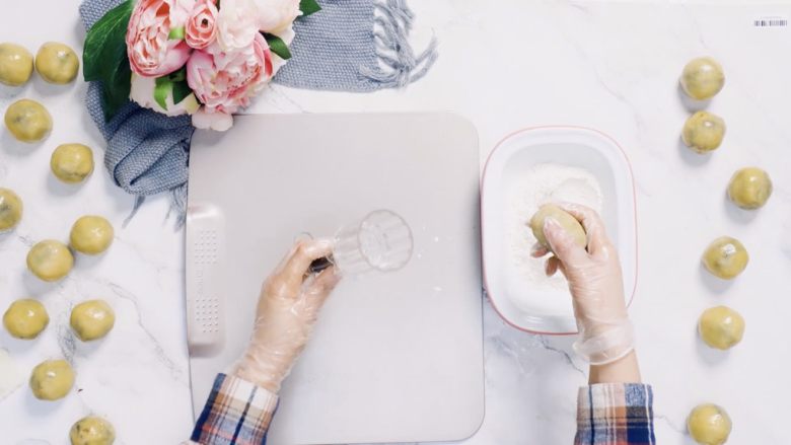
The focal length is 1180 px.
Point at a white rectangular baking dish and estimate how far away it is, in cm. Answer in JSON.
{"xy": [495, 218], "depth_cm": 128.6}
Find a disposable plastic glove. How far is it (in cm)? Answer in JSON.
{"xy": [591, 287], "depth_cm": 120.6}
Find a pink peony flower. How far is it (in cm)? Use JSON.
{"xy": [228, 77], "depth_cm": 123.6}
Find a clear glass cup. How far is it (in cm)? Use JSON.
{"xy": [370, 245], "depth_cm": 123.1}
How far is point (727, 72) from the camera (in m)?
1.374
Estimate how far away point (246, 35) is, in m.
1.199
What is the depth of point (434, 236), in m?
1.337
